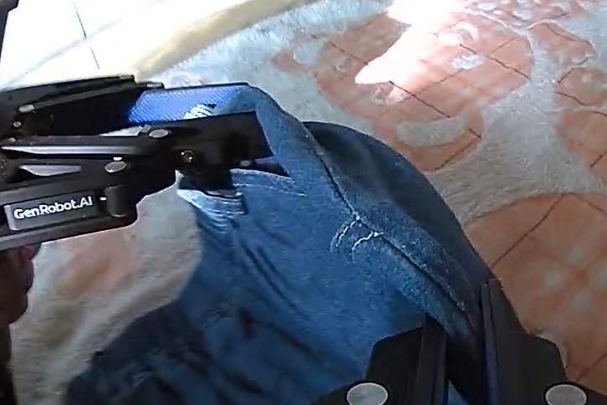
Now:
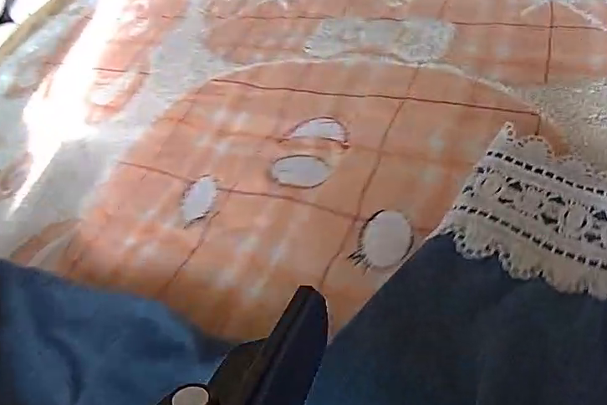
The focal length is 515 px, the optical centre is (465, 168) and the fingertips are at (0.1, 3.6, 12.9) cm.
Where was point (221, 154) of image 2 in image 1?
[578, 310]
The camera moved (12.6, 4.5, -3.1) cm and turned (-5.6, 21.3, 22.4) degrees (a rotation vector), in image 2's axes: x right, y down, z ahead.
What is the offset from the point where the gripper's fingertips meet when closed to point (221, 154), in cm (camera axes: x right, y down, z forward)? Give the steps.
Match in image 1: (578, 310)
Lens distortion: too large to triangulate
Estimated depth ≈ 27.5 cm
Right of the camera ≈ -14.1 cm
Down from the camera ≈ -0.8 cm
Offset = (right, down, depth) - fingertips = (-14.1, -0.8, 27.5) - (0.1, 3.6, 12.9) = (-14.2, -4.4, 14.6) cm
If I closed now, would that point be between the fingertips? no
